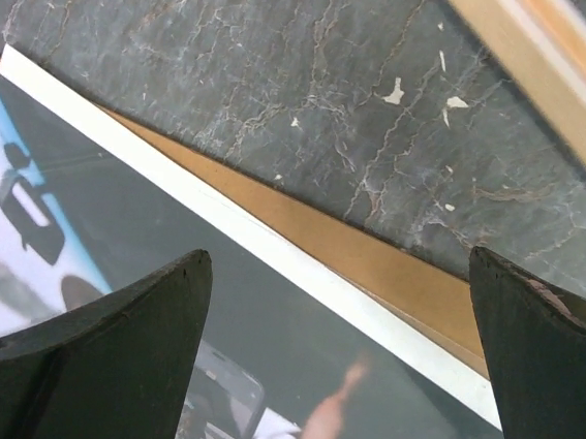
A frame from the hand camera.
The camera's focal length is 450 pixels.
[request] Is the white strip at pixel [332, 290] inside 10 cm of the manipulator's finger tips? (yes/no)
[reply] yes
